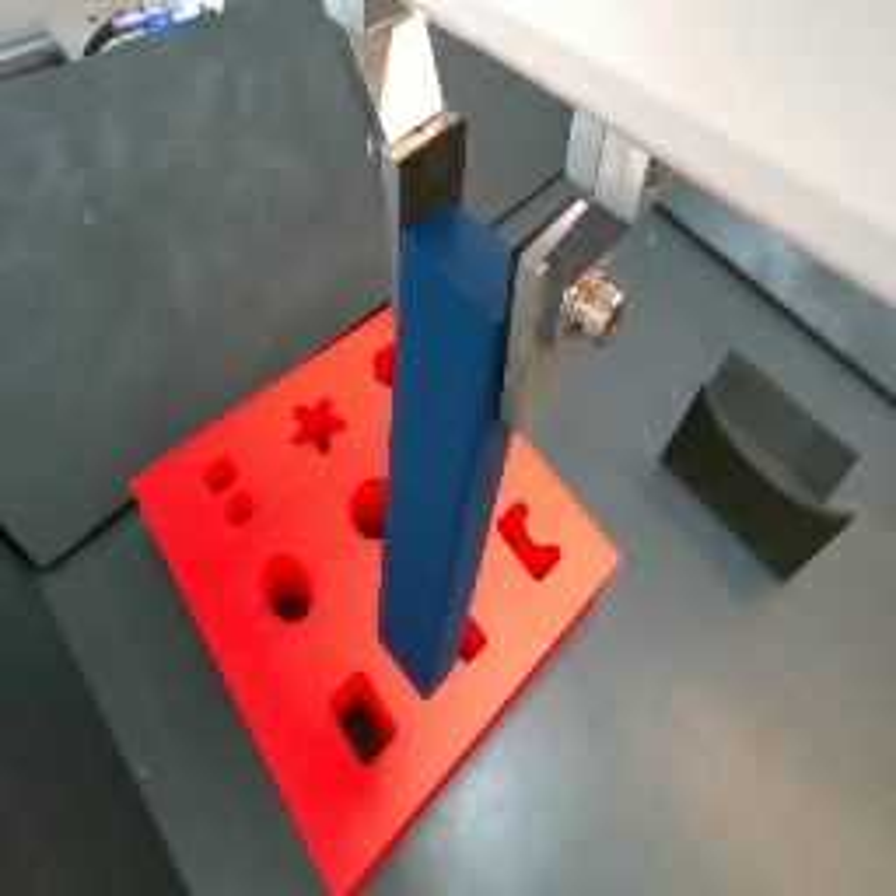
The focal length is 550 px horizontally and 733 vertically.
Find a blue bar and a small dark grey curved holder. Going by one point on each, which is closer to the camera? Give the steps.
Blue bar: pixel (449, 435), depth ≈ 15.1 cm
Small dark grey curved holder: pixel (750, 481), depth ≈ 41.3 cm
Comparison: 15.1 < 41.3
Answer: blue bar
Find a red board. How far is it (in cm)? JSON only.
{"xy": [267, 523], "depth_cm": 34.9}
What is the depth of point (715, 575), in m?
0.426
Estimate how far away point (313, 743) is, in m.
0.295
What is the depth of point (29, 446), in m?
0.350
